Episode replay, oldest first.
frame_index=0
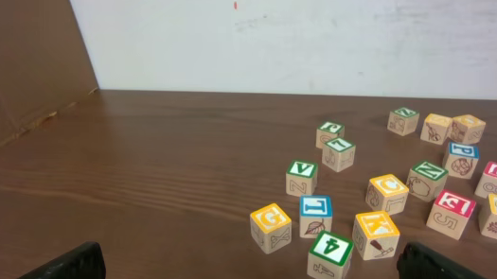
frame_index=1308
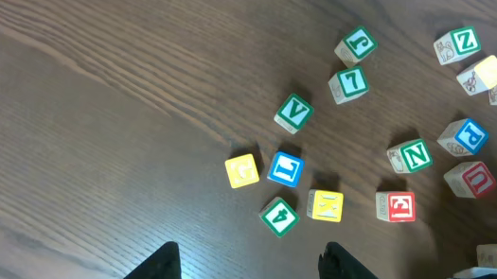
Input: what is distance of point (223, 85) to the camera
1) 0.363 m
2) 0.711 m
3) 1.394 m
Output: 1) 0.363 m
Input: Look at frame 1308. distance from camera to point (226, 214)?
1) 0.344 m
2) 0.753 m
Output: 1) 0.344 m
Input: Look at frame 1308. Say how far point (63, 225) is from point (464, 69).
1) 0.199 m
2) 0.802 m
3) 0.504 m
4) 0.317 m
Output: 3) 0.504 m
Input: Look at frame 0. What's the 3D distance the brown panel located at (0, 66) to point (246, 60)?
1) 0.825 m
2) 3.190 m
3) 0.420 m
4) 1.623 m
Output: 3) 0.420 m
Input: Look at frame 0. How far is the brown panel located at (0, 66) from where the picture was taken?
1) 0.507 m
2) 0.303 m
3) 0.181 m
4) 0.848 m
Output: 1) 0.507 m
